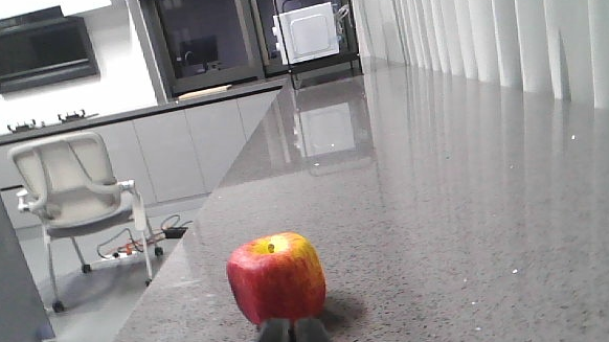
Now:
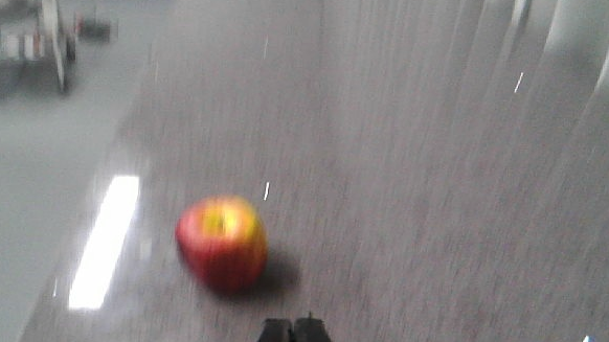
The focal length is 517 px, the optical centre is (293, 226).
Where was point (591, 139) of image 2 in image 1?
out of view
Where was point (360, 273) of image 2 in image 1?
[438, 291]
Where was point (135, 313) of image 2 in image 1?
out of view
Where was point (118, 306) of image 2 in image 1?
out of view
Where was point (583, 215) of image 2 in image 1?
out of view
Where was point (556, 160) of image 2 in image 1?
out of view
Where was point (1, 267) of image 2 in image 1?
out of view
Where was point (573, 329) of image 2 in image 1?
out of view
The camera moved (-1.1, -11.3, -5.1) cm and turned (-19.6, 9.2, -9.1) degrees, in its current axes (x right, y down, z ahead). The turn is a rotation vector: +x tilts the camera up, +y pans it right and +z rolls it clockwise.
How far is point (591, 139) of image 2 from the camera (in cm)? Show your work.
Same point in image 1: out of view, so can't triangulate
Depth by eye ≈ 62.5 cm
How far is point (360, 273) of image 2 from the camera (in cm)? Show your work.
Same point in image 1: (438, 291)
Lens distortion: small
Corrected for the turn = (438, 291) rotated by (19.6, -9.2, 9.1) degrees = (354, 129)
Shift in y = 129 - 273 = -144 px
Pixels from centre = 129 - 226 = -97 px
Depth = (focal length · move down - pixels from centre · move ahead) / shift = (517 · (-11.3) - (-97) · (-5.1)) / (-144) = (-5842.1 - 494.7) / (-144) = -6336.8 / (-144) = 44.0 cm
